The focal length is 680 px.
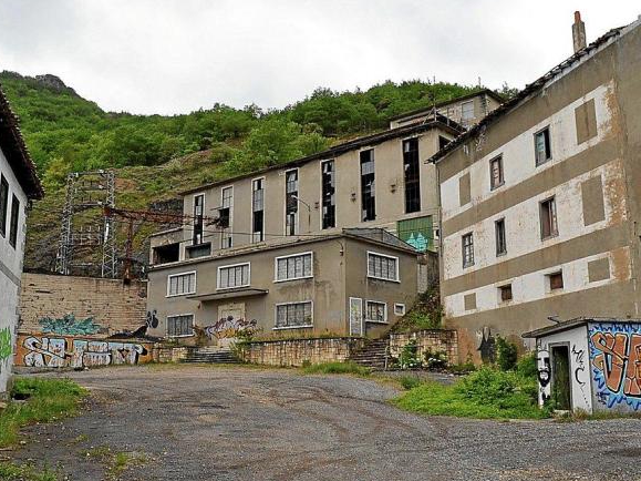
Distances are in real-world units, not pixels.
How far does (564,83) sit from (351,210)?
22.4 metres

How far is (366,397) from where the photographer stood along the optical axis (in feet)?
63.2

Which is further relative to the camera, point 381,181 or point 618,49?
point 381,181

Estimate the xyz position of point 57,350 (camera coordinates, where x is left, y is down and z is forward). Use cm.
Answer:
(1347, 563, 3481)

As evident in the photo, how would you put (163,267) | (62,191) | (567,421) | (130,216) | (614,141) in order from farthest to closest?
1. (62,191)
2. (130,216)
3. (163,267)
4. (614,141)
5. (567,421)

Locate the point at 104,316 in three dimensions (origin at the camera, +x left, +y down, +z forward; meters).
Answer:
(14.51, 5.10, 45.81)

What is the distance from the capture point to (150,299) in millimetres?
40390

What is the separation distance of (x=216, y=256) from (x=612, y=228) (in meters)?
21.9

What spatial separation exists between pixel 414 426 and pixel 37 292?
121 ft

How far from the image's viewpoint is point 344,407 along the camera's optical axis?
17.1m

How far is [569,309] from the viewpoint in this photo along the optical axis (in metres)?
22.4

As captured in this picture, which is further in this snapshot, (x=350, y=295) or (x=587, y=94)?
(x=350, y=295)

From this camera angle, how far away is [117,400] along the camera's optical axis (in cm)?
1800

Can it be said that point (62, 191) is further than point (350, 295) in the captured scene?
Yes

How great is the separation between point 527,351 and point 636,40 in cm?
1064

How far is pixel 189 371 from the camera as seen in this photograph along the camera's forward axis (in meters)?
28.4

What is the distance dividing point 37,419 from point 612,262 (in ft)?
53.8

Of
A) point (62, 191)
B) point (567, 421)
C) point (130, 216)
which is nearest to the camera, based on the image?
point (567, 421)

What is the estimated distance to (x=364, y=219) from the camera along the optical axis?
43.8 m

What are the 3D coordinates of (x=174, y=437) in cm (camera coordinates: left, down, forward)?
(262, 353, 1223)

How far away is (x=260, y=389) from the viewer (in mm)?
20893

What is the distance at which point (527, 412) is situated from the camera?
15557 millimetres

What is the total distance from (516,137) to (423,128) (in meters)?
15.3
